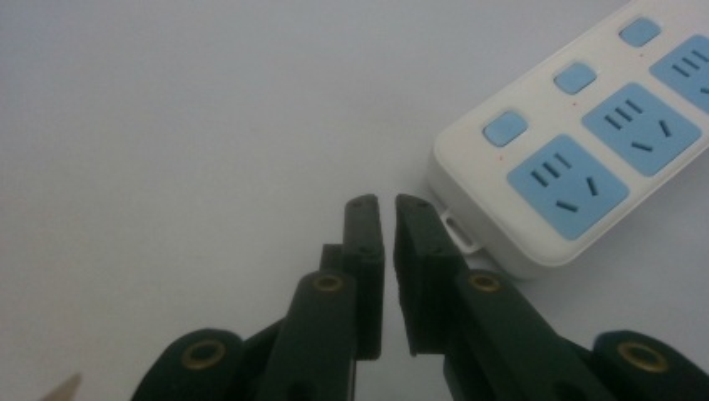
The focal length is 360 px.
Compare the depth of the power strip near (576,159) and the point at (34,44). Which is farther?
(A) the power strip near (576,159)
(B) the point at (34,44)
(B) the point at (34,44)
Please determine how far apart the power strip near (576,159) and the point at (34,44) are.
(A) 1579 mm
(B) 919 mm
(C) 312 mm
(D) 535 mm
(C) 312 mm
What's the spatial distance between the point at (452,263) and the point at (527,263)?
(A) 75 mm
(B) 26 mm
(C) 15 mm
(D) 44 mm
(A) 75 mm
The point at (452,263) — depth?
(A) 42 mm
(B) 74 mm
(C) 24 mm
(B) 74 mm
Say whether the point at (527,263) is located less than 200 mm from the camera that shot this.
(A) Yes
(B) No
(A) Yes
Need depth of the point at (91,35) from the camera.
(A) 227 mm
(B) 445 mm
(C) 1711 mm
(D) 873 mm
(A) 227 mm
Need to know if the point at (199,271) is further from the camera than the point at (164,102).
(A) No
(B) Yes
(A) No
